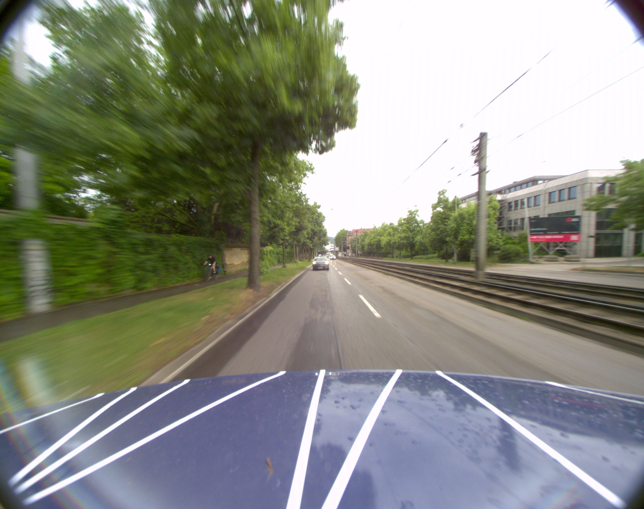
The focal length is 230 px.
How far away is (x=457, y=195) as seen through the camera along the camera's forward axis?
3472 cm

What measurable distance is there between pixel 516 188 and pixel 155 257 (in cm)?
5673

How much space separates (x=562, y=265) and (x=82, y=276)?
36551 mm

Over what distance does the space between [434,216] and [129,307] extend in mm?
37780

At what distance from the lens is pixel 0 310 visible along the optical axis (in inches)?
208

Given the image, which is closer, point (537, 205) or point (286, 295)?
point (286, 295)

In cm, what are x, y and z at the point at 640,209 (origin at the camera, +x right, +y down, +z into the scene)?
(2051, -308, 1464)

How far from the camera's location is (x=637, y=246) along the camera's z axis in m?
29.5

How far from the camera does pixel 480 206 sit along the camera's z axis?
36.5 feet

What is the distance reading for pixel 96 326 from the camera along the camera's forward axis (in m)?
4.98

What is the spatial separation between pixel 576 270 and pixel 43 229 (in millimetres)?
31771

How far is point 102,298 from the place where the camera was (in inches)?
305

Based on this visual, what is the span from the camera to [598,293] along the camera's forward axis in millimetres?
8523

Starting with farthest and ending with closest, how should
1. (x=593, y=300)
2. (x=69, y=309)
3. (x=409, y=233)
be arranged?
(x=409, y=233), (x=593, y=300), (x=69, y=309)

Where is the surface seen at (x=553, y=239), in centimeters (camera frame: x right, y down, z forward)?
(2815, -209, 2763)

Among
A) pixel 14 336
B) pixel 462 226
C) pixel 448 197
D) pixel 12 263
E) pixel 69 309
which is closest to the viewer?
pixel 14 336

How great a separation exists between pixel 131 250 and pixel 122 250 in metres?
0.56

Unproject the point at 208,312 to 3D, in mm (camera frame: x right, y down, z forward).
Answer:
(-2846, 1367, 5617)

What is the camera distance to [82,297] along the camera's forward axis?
23.0 ft

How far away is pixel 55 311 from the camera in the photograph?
20.4ft

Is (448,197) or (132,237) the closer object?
(132,237)

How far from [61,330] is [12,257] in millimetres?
2779

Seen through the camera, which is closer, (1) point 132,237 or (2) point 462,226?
(1) point 132,237
